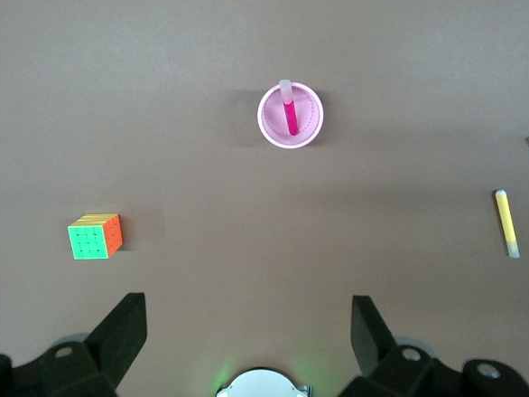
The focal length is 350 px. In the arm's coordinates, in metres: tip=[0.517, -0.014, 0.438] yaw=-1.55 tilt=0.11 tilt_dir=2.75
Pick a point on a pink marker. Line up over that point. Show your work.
Pink marker: pixel (292, 118)
Going straight down, the gripper lands at: (276, 171)
Gap right in the picture ≈ 0.028 m
Gap up in the picture ≈ 0.087 m
Picture right, in the arm's axes = (cos(yaw), sin(yaw)) = (cos(-1.55), sin(-1.55)) = (0.021, -1.000)
Picture up, in the arm's axes = (-sin(yaw), cos(yaw)) = (1.000, 0.021)
Move = gap right · picture right + gap up · picture up = 0.028 · (0.021, -1.000) + 0.087 · (1.000, 0.021) = (0.088, -0.026) m
New position = tip + move = (0.517, -0.014) + (0.088, -0.026) = (0.605, -0.040) m
Length of the move = √(0.088² + (-0.026)²) = 0.092 m
Lined up before the move (within 0.02 m)? 0.092 ≥ 0.02, so no
